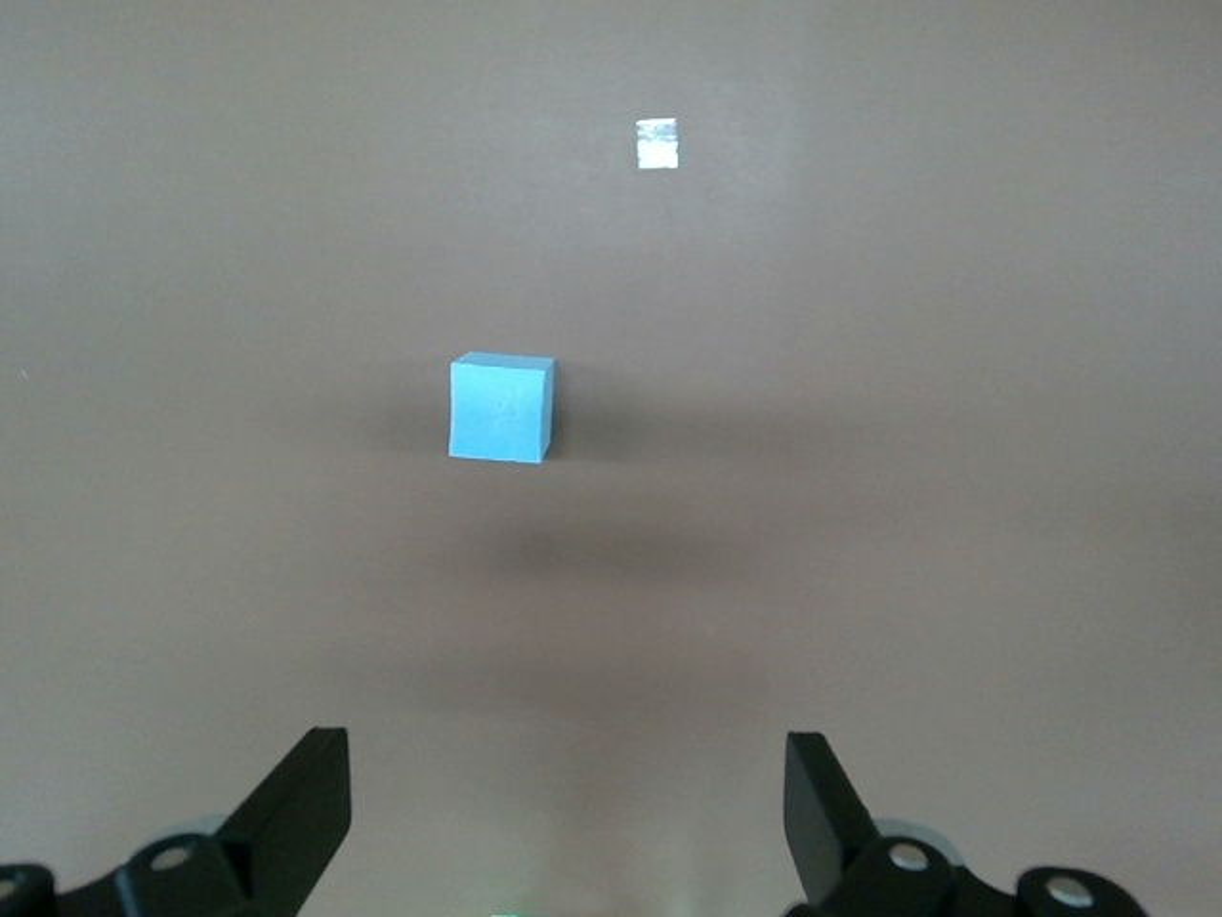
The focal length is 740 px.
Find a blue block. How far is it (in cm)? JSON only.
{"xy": [499, 390], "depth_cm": 47.1}
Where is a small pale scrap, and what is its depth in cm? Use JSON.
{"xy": [655, 132], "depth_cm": 47.1}
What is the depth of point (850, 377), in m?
0.514
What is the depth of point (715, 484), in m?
0.539
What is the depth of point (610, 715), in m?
0.596
